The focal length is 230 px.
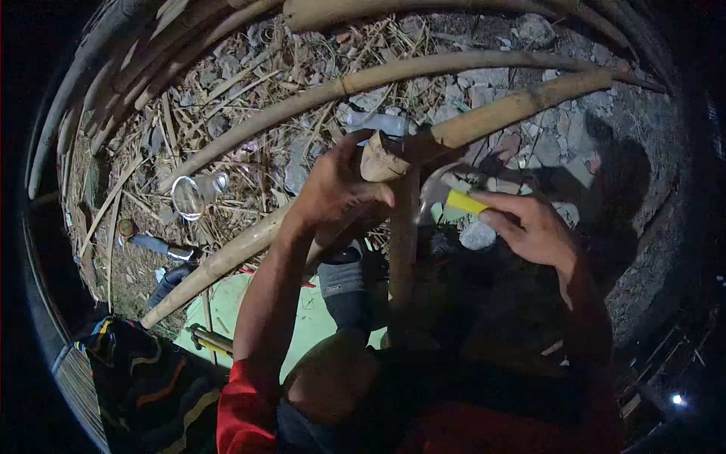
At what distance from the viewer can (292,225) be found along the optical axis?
271 millimetres

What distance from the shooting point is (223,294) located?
0.544 metres

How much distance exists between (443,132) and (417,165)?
86 millimetres

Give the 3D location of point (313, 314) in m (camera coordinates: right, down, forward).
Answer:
(-0.171, 0.235, 0.564)

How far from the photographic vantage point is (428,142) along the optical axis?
0.417m

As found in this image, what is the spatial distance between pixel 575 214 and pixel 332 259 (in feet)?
2.163

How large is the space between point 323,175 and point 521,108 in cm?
38.7

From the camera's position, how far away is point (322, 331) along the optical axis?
589 mm

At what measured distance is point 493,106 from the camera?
35.1 cm

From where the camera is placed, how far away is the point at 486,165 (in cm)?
43.8

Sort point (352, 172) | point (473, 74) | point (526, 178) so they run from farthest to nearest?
point (526, 178) > point (473, 74) > point (352, 172)

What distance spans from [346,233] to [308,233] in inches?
7.31

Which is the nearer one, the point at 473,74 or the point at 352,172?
the point at 352,172

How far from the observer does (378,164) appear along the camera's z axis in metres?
0.296

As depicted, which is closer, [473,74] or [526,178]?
[473,74]

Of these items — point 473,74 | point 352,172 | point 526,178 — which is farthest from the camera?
point 526,178

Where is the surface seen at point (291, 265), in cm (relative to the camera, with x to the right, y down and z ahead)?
(-11.0, 5.1, 27.6)

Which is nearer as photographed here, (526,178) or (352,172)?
(352,172)

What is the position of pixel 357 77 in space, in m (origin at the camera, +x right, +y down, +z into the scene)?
(-0.036, -0.248, 0.335)

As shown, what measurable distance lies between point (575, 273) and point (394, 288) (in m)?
0.573

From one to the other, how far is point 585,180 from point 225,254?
0.947 metres

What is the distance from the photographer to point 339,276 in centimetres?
46.8

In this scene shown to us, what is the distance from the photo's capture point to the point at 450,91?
0.388 metres
